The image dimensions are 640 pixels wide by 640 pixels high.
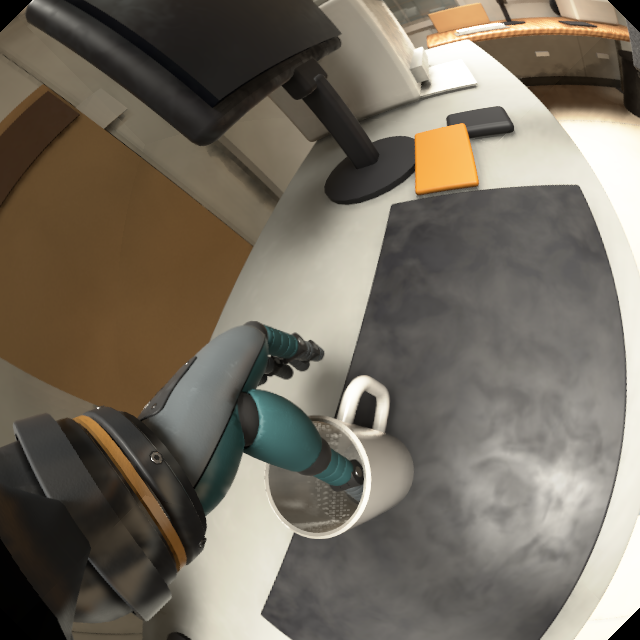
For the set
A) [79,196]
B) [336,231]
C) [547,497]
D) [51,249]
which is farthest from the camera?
[79,196]

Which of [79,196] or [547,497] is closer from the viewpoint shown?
[547,497]

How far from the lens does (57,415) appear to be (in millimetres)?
563

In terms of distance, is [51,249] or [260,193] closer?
[51,249]

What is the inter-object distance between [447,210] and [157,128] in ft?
4.189

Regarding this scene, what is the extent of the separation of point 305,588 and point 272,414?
0.831 ft

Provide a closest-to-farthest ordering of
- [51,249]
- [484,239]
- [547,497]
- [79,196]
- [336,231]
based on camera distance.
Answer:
[547,497], [484,239], [336,231], [51,249], [79,196]

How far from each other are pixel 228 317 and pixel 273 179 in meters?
1.056

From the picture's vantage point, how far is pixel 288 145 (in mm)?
1308

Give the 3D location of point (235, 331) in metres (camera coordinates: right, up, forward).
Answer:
(-0.042, -0.006, 0.124)

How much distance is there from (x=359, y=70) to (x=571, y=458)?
85.3 cm

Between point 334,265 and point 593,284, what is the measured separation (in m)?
0.338

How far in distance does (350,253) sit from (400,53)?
67.1 cm

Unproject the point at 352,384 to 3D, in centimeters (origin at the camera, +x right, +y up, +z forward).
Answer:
(2.1, -4.2, 16.6)

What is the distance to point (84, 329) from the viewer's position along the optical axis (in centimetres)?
60.6

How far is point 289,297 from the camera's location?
1.360ft

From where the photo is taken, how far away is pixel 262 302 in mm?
457

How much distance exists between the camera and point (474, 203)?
0.259m

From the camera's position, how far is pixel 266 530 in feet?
0.792

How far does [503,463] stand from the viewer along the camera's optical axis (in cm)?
14.2

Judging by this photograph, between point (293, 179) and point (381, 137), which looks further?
point (293, 179)

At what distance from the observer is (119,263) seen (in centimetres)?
69.5

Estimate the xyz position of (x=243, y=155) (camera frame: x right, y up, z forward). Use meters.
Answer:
(-0.384, 0.827, 1.083)
